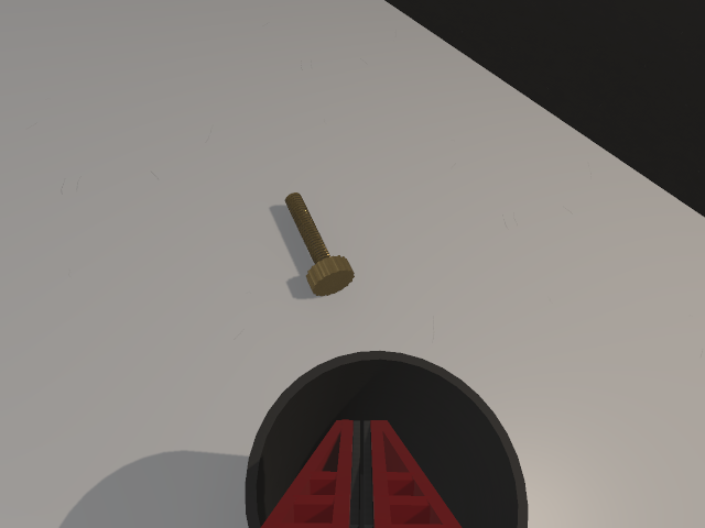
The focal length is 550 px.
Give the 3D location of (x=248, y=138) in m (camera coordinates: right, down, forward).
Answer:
(-0.067, -0.081, 0.350)

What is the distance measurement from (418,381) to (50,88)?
1.010ft

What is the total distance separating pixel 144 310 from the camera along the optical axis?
0.273 meters

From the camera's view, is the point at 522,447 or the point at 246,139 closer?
the point at 522,447

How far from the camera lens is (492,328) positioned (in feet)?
0.991

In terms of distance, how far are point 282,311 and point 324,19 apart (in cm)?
26.6

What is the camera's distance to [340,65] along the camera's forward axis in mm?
407

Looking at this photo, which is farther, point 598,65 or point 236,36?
point 598,65

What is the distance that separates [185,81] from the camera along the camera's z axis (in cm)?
36.9

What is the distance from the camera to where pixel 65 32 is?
376mm

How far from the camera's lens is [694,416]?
0.293 metres

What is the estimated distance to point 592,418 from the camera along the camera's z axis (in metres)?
0.282

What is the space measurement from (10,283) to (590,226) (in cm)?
33.8

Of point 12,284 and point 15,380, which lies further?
point 12,284

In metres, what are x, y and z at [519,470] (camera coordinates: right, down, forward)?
(0.049, 0.061, 0.161)

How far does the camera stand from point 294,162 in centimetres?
34.5

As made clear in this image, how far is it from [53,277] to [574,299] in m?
0.285
